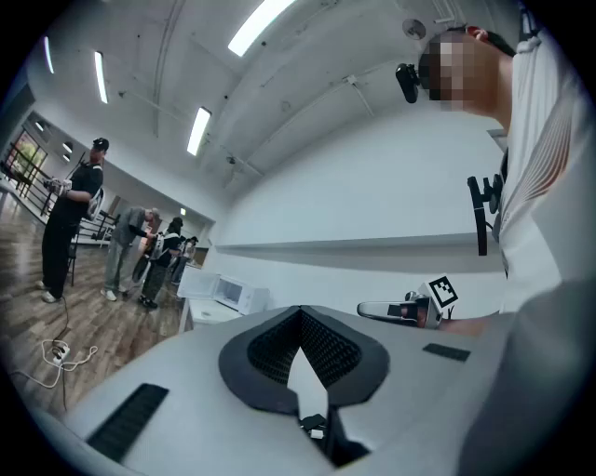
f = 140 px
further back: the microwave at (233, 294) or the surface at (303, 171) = surface at (303, 171)
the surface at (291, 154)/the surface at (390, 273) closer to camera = surface at (390, 273)
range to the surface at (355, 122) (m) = 1.44
